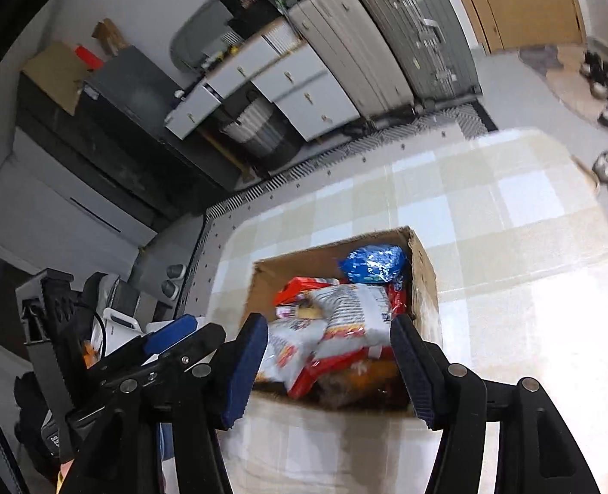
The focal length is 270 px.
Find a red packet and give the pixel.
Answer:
(299,288)

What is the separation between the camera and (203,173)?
75.10 inches

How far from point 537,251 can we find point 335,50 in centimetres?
133.1

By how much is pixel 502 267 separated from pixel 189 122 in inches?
74.29

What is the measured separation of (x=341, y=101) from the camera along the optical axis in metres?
1.334

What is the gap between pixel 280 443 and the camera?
0.272m

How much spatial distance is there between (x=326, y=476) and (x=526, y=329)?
0.264 meters

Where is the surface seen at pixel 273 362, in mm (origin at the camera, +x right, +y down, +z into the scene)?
(-28, 100, 217)

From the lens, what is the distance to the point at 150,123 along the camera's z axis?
1558mm

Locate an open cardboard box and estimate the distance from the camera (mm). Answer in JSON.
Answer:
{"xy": [330, 249], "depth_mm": 267}

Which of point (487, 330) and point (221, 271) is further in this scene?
point (221, 271)

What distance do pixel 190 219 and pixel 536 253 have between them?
8.642 feet

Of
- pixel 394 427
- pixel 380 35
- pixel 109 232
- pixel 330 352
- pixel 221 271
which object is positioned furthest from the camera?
pixel 109 232

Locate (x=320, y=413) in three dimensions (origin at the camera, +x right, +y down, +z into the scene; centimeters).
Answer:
(1.6, 19.4, 26.7)

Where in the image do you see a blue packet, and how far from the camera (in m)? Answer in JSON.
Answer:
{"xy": [373, 262], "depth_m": 0.224}

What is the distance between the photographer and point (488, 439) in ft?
0.477

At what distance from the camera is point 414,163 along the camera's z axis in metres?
0.369

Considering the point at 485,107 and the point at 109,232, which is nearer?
the point at 485,107

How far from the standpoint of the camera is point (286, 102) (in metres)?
1.384

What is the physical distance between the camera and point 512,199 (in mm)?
238
